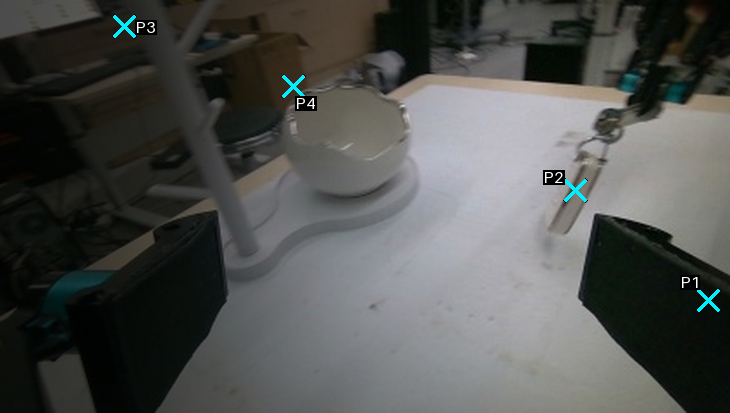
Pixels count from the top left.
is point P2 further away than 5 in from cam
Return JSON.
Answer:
{"value": true}
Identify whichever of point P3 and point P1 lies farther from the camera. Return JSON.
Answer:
{"value": "point P3"}
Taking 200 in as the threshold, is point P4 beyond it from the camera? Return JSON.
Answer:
{"value": false}
